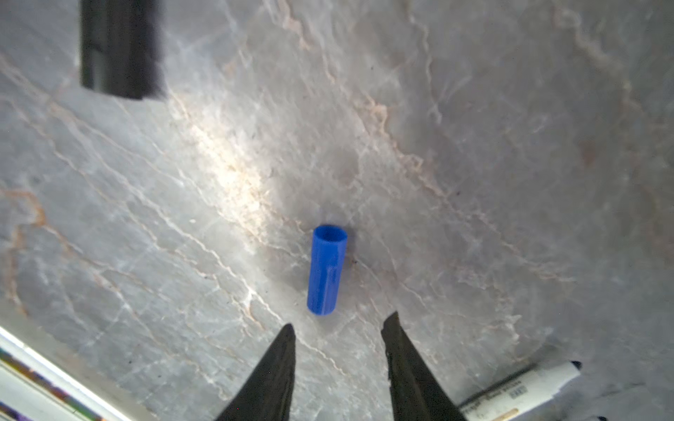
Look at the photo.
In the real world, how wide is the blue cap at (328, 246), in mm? 12 mm wide.
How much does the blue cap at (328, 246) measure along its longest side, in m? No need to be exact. Probably 0.04 m.
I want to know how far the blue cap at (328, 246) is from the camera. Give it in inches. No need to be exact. Estimated at 4 in.
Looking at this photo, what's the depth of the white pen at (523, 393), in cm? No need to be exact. It's roughly 13 cm from the lens.
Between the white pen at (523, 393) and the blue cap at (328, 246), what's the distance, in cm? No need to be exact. My estimate is 14 cm.
